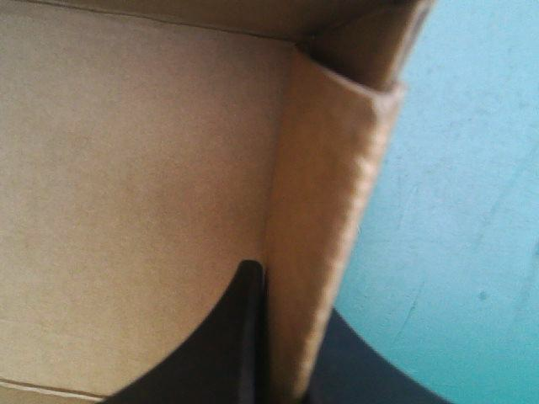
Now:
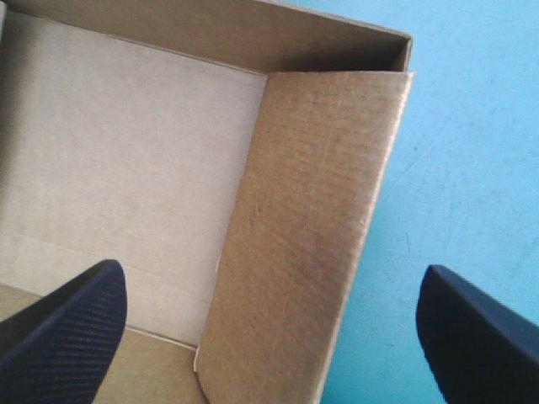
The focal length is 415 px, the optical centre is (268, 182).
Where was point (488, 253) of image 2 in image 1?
[451, 230]
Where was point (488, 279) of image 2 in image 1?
[453, 257]
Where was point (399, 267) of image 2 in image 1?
[360, 255]
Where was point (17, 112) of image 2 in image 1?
out of view
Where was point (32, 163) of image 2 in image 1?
out of view
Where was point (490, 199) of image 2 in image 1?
[446, 172]
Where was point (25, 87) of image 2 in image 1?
out of view
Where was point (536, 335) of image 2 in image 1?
on the gripper
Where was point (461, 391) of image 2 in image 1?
on the gripper
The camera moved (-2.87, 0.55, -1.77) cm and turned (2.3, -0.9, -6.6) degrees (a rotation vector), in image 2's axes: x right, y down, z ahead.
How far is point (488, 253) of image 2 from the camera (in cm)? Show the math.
Match in image 1: (451, 230)
Lens distortion: small
Corrected for the turn = (451, 230) rotated by (-2.3, 0.9, 6.6) degrees = (452, 269)
Shift in x = 452 - 488 = -36 px
Pixels from centre = 452 - 268 = 184 px
Depth = (focal length * move right - pixels from centre * move ahead) / shift = (415 * (-2.87) - 184 * (-1.77)) / (-36) = (-1191.05 - (-325.68)) / (-36) = -865.37 / (-36) = 24.0 cm
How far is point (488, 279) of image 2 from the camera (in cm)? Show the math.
Match in image 1: (453, 257)
Lens distortion: small
Corrected for the turn = (453, 257) rotated by (-2.3, 0.9, 6.6) degrees = (452, 296)
Shift in x = 452 - 488 = -36 px
Pixels from centre = 452 - 268 = 184 px
Depth = (focal length * move right - pixels from centre * move ahead) / shift = (415 * (-2.87) - 184 * (-1.77)) / (-36) = (-1191.05 - (-325.68)) / (-36) = -865.37 / (-36) = 24.0 cm
